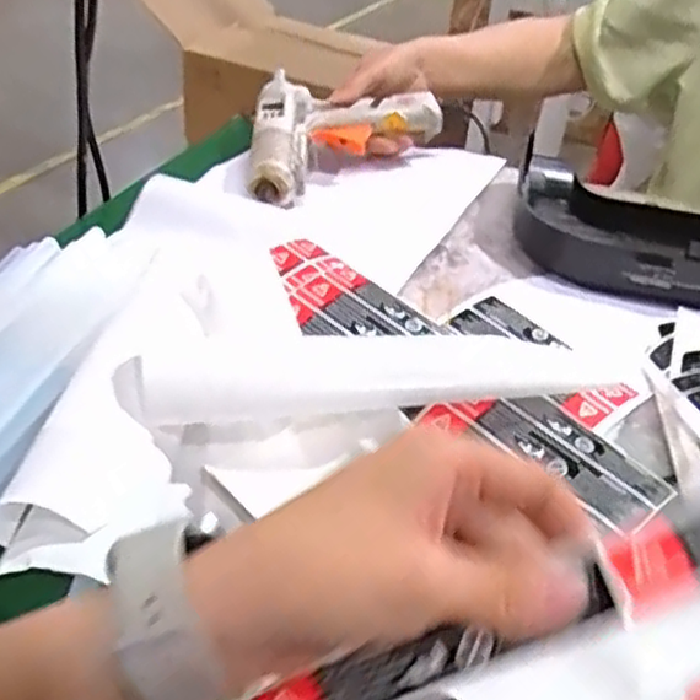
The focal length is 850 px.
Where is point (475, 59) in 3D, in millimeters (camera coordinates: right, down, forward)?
(126, -291, 855)

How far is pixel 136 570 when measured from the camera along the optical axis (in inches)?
9.81

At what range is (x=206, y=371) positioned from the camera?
43.6cm

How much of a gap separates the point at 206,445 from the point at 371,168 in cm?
39.0

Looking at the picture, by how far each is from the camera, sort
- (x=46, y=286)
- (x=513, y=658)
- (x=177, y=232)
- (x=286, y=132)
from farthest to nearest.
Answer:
1. (x=286, y=132)
2. (x=177, y=232)
3. (x=46, y=286)
4. (x=513, y=658)

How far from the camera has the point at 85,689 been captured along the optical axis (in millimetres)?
235

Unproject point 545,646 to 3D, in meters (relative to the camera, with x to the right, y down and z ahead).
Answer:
(0.060, 0.090, 0.257)

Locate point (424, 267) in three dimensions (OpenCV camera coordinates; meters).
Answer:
(0.053, -0.059, 0.604)

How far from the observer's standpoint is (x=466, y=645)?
0.260 metres

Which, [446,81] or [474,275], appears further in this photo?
[446,81]

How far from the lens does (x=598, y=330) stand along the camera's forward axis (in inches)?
22.01

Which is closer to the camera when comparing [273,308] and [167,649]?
[167,649]

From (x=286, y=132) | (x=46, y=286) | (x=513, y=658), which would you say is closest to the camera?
(x=513, y=658)

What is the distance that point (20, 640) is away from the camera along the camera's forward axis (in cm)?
25.3

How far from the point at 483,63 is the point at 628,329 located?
0.414 metres

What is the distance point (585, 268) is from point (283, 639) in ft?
1.344

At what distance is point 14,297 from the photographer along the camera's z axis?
1.680ft

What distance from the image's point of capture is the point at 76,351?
46.7 centimetres

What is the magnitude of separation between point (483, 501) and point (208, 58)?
206.3cm

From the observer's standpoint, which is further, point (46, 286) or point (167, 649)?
point (46, 286)

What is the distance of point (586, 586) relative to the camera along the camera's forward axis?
26.2cm

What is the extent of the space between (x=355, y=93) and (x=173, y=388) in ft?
1.421

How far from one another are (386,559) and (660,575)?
91mm
